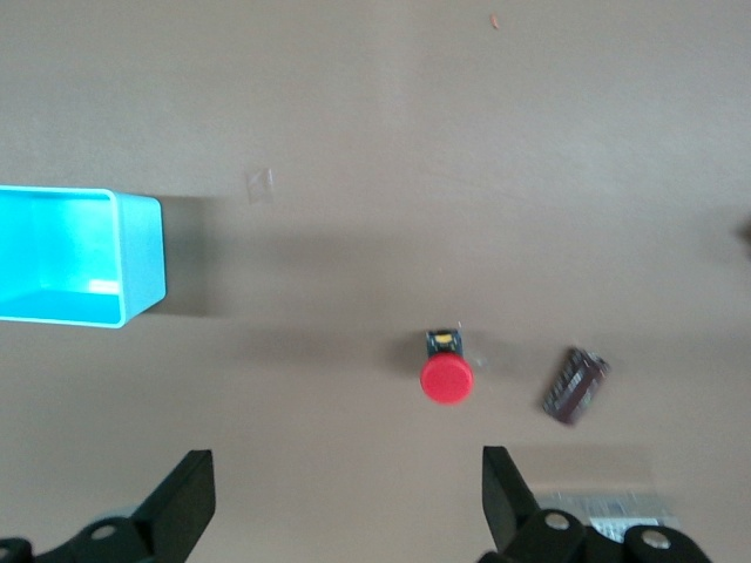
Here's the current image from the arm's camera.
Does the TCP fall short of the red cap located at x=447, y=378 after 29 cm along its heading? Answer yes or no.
no
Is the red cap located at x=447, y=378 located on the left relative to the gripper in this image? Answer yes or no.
no
